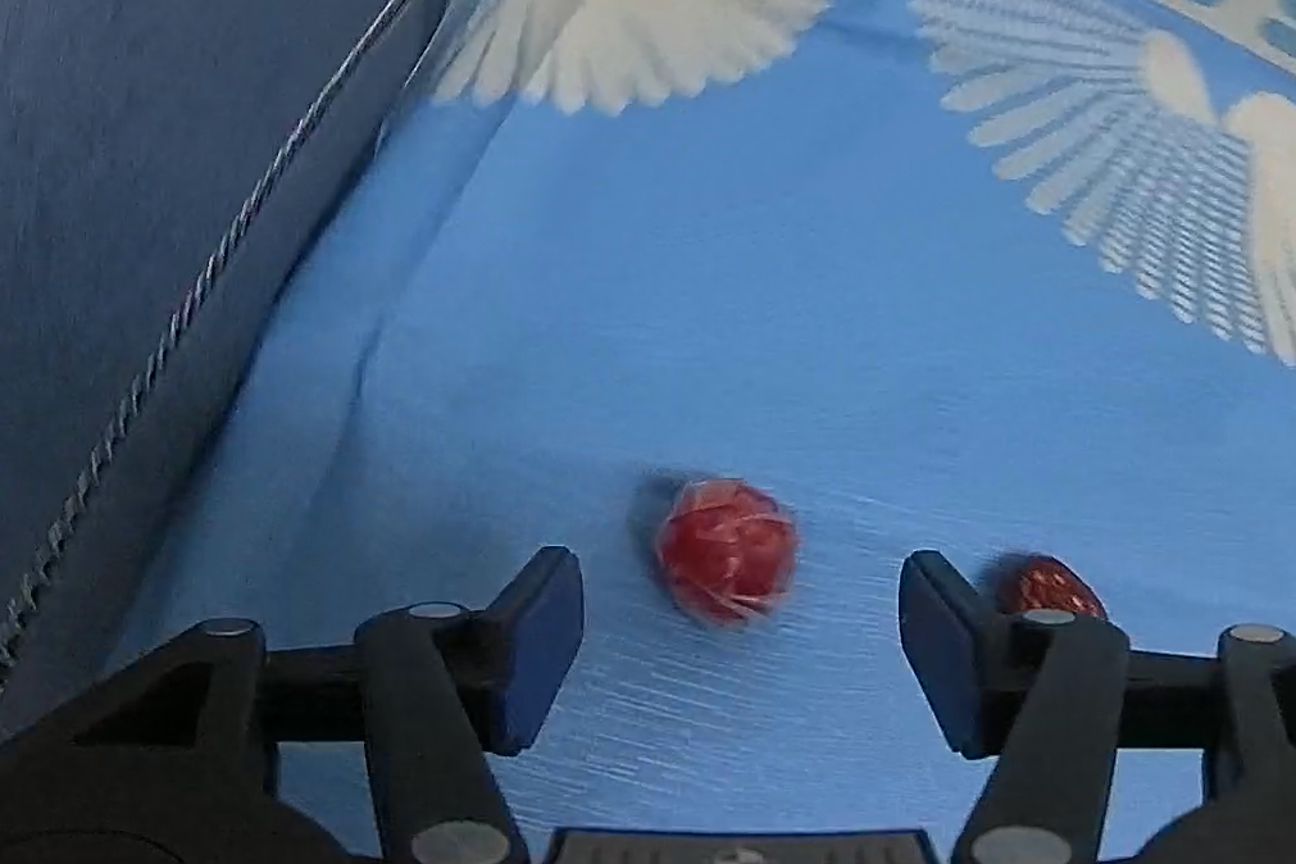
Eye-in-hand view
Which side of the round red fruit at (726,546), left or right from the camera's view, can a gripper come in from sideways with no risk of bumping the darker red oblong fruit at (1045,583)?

left

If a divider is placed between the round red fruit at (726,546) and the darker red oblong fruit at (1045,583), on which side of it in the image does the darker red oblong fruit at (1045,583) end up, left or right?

right

